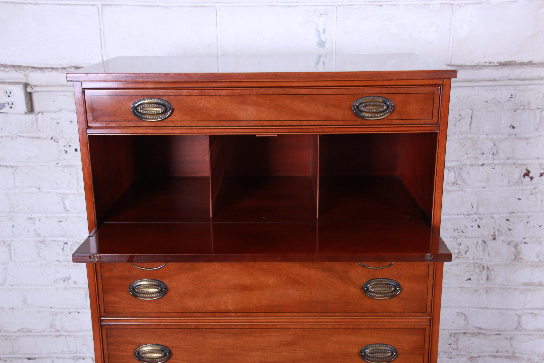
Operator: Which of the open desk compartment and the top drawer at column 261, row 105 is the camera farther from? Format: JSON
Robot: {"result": "open desk compartment"}
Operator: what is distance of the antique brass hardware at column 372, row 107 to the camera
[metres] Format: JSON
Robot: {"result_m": 1.59}
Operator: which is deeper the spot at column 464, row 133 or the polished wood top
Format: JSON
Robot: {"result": "spot at column 464, row 133"}
